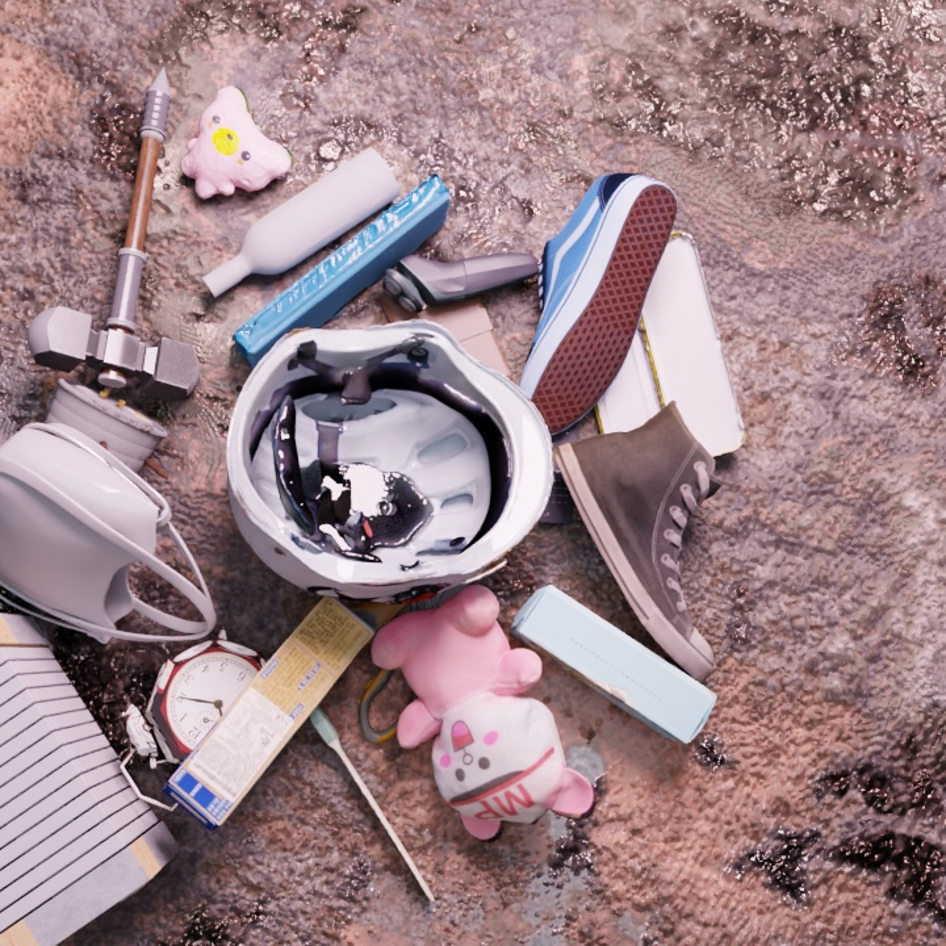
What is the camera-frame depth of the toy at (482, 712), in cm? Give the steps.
Edges: (438, 605), (529, 824)
True span across the line of sight ≈ 20.0 cm
Apparent span = sqrt((529 - 438)^2 + (824 - 605)^2) = 237 px
Focal length ≈ 1210 px
Distance = focal length * true span / apparent span = 1210 * 20.0 / 237 = 102.1 cm
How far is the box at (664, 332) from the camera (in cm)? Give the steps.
Edges: (691, 238), (693, 435)
True span across the line of sight ≈ 18.1 cm
Apparent span = sqrt((693 - 691)^2 + (435 - 238)^2) = 197 px
Distance = focal length * true span / apparent span = 1210 * 18.1 / 197 = 111.2 cm
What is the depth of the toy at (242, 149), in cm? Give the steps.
Edges: (218, 90), (283, 176)
True span across the line of sight ≈ 9.9 cm
Apparent span = sqrt((283 - 218)^2 + (176 - 90)^2) = 108 px
Distance = focal length * true span / apparent span = 1210 * 9.9 / 108 = 110.9 cm
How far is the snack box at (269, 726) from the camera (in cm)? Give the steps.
Edges: (352, 609), (188, 810)
True span across the line of sight ≈ 21.4 cm
Apparent span = sqrt((352 - 188)^2 + (810 - 609)^2) = 259 px
Distance = focal length * true span / apparent span = 1210 * 21.4 / 259 = 100.0 cm
